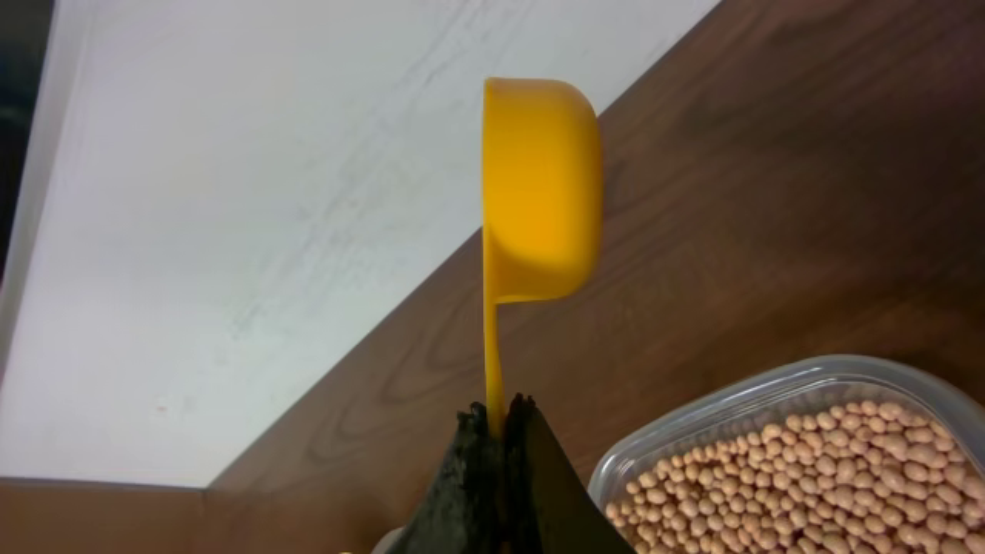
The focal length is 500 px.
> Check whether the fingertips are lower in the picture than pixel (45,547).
no
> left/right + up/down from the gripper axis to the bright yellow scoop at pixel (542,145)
right: 0.5 in / up: 2.0 in
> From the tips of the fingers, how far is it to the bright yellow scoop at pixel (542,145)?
2.7 in
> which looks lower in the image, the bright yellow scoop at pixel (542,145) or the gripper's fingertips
the gripper's fingertips
